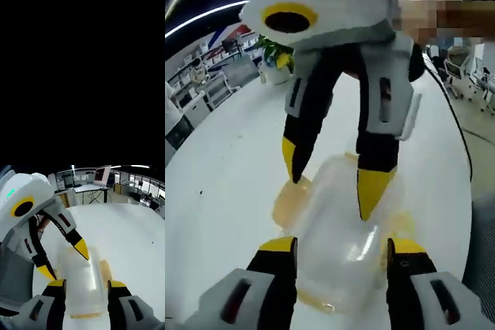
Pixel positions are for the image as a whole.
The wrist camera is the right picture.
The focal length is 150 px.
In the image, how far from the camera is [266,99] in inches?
22.48

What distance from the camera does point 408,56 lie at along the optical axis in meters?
0.059

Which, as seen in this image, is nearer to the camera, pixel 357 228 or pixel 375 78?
pixel 375 78

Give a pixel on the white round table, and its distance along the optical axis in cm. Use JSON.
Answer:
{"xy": [216, 199], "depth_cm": 28.6}

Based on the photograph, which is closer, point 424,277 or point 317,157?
point 424,277

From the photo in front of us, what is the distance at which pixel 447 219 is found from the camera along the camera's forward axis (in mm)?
183

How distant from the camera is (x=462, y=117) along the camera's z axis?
146.8cm

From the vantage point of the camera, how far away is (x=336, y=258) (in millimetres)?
186

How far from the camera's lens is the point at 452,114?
0.343 metres

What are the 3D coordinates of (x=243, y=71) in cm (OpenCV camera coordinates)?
(-128.7, -134.6, 165.3)

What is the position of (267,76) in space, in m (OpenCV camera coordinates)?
(-0.335, -0.457, 0.654)

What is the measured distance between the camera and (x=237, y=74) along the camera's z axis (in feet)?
5.205

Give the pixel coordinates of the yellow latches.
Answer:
(287, 202)

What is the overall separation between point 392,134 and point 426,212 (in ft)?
0.630

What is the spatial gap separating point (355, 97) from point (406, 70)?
0.415m

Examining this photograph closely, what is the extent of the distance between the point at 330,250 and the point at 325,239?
0.018m

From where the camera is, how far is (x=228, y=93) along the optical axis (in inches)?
88.78

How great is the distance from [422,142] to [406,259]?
0.297 metres

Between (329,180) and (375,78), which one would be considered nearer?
(375,78)

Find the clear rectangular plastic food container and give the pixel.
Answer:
[335, 238]
